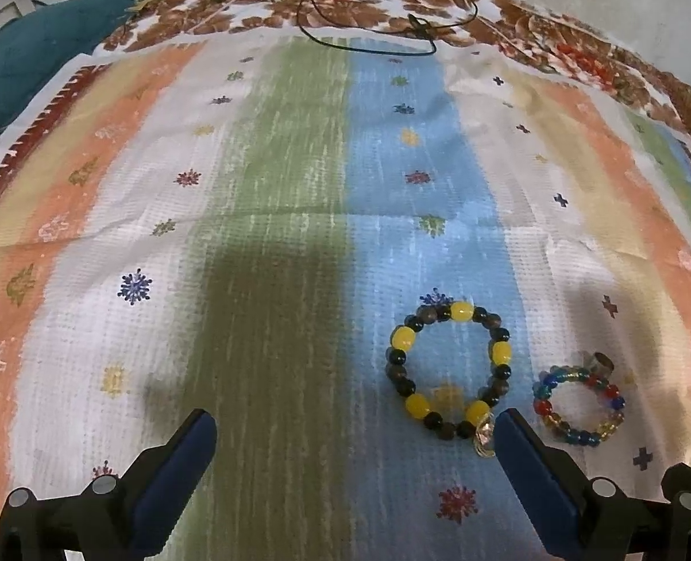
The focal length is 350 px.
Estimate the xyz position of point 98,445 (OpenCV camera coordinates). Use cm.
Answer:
(-13.5, 8.4, 14.1)

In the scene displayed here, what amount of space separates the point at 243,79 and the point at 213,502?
1.315ft

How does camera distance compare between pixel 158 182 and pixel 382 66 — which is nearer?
pixel 158 182

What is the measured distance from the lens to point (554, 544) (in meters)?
0.054

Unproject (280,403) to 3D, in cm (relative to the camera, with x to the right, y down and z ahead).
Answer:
(-3.3, 6.1, 16.8)

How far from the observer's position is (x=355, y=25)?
48.2cm

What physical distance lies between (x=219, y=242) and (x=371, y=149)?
0.149m

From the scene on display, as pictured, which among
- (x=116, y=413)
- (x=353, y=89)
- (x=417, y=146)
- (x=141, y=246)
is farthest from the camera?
(x=353, y=89)

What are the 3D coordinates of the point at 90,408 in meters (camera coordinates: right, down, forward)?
(-0.145, 0.067, 0.151)

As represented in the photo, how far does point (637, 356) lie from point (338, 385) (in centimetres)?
21.9

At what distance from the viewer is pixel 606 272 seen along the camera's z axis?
0.747 ft

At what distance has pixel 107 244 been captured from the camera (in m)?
0.214

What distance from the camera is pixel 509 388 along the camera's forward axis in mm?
180

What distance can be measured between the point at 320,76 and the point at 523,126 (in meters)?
0.235

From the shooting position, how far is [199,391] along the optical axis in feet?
0.545

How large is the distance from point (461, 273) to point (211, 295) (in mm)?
156

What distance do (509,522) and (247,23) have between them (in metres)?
0.697

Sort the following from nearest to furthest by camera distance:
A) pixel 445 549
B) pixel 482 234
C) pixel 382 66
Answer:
pixel 445 549, pixel 482 234, pixel 382 66

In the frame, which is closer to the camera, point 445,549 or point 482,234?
point 445,549

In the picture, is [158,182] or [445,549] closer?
[445,549]

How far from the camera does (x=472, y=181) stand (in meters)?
0.270

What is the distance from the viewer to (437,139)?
0.301 m

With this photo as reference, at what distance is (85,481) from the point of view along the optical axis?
128 millimetres
